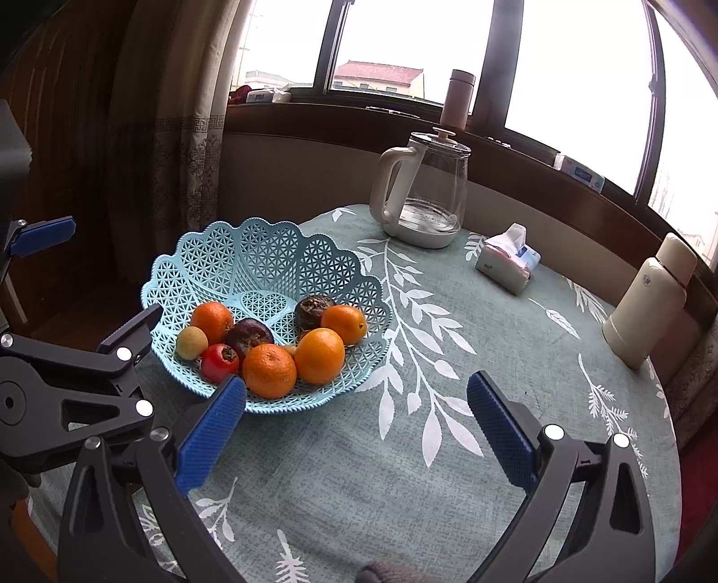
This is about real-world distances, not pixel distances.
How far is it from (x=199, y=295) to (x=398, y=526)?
0.841 ft

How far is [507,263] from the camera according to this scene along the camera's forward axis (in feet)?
1.286

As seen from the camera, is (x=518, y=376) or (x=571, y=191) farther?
(x=571, y=191)

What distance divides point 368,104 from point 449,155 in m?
0.473

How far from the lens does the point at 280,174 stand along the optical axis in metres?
0.779

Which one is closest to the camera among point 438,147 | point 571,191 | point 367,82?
point 438,147

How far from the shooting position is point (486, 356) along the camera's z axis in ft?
0.915

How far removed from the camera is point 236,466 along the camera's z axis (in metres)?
0.149

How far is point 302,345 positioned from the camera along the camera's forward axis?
0.199 meters

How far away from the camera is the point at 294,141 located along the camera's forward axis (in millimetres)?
709

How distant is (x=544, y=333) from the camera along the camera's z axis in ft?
1.054

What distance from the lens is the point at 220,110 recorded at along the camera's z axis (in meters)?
0.666

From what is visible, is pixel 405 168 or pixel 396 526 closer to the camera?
pixel 396 526

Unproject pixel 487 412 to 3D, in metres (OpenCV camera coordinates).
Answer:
(0.048, 0.043, 0.086)

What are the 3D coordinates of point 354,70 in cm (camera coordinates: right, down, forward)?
(-0.7, -72.6, 66.9)

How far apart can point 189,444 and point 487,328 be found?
13.02 inches

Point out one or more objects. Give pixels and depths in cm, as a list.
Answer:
- dried calyx (227, 356): 17.3 cm
- pale yellow-green small fruit (191, 343): 17.1 cm

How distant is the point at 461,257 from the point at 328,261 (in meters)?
0.275
